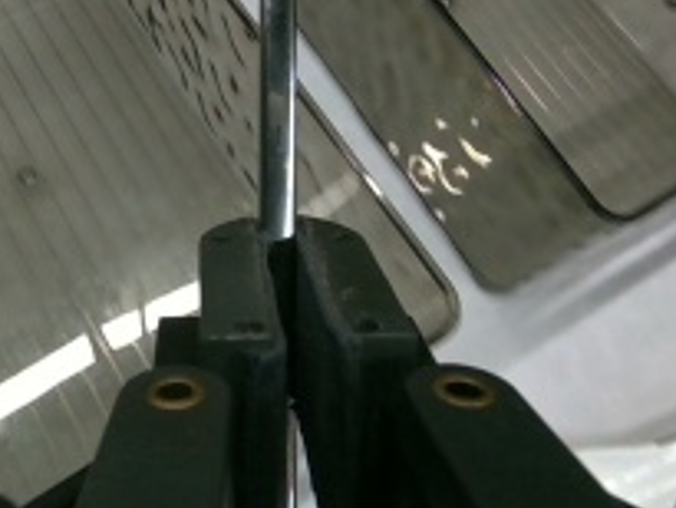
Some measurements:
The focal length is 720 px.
In this image, which is closer: the point at (21,308) or the point at (374,90)?
Between the point at (374,90) and the point at (21,308), the nearer to the camera turns out to be the point at (21,308).

In this image, which is closer: the point at (347,361) or the point at (483,202)?
Between the point at (483,202) and the point at (347,361), the nearer to the camera turns out to be the point at (347,361).

In this image, which is closer: the point at (179,28) or the point at (354,295)?
Between the point at (354,295) and the point at (179,28), the nearer to the camera turns out to be the point at (354,295).

